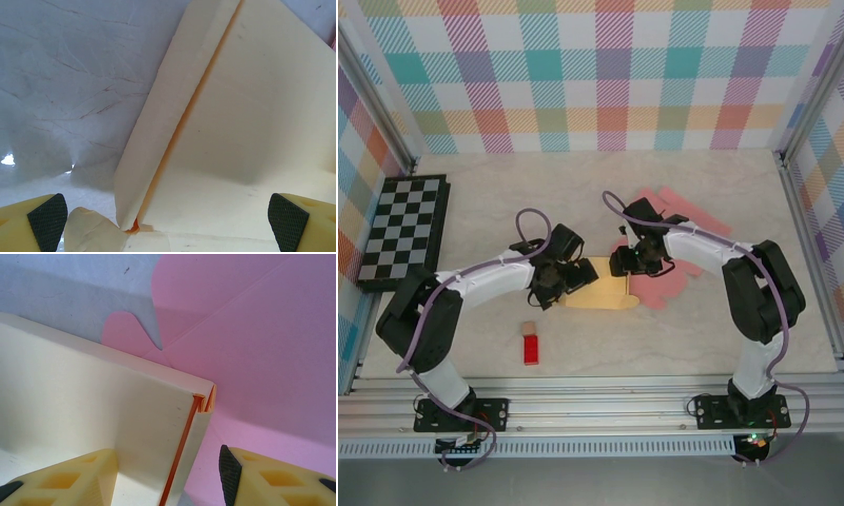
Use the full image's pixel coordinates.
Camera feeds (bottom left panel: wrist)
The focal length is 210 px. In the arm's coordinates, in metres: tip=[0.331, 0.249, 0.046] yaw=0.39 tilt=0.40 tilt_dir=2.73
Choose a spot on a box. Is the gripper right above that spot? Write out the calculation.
Box: at (79, 385)
Going straight down, the gripper lands at: (168, 458)
Error right in the image: about -0.044 m
Error up in the image: about 0.032 m
Image right, in the arm's axes = (cos(yaw), sin(yaw)) = (cos(0.39), sin(0.39)) = (0.925, 0.380)
Image up, in the arm's axes = (-sin(yaw), cos(yaw)) = (-0.380, 0.925)
Move = error right * image right + error up * image up = -0.044 * (0.925, 0.380) + 0.032 * (-0.380, 0.925) = (-0.053, 0.013) m
New position = tip + move = (0.331, 0.249) + (-0.053, 0.013) = (0.278, 0.262) m
Length of the move = sqrt((-0.053)^2 + 0.013^2) = 0.055 m
Lined up (within 0.02 m)? 0.055 >= 0.02, so no
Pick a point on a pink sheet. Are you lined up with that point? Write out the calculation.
Pink sheet: at (262, 348)
Going straight down, the gripper lands at: (168, 458)
Error right in the image: about 0.040 m
Error up in the image: about 0.047 m
Image right, in the arm's axes = (cos(yaw), sin(yaw)) = (cos(0.39), sin(0.39)) = (0.925, 0.380)
Image up, in the arm's axes = (-sin(yaw), cos(yaw)) = (-0.380, 0.925)
Move = error right * image right + error up * image up = 0.040 * (0.925, 0.380) + 0.047 * (-0.380, 0.925) = (0.019, 0.059) m
New position = tip + move = (0.331, 0.249) + (0.019, 0.059) = (0.350, 0.308) m
Length of the move = sqrt(0.019^2 + 0.059^2) = 0.062 m
Lined up (within 0.02 m)? 0.062 >= 0.02, so no
